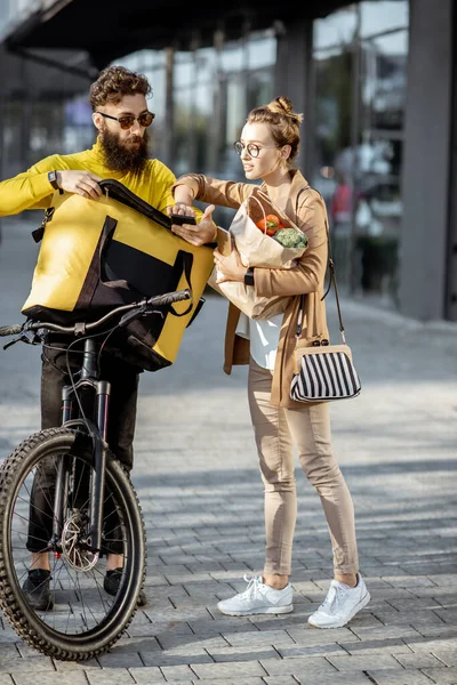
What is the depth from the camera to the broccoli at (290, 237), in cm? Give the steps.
Edges: (272, 237), (306, 237)
True size across the view ≈ 11.1 cm
Size in pixels = 306 − 272 = 34 px
Focal length ≈ 2470 px
Distance from the camera = focal length × true size ÷ size in pixels = 2470 × 11.1 ÷ 34 = 806.4 cm
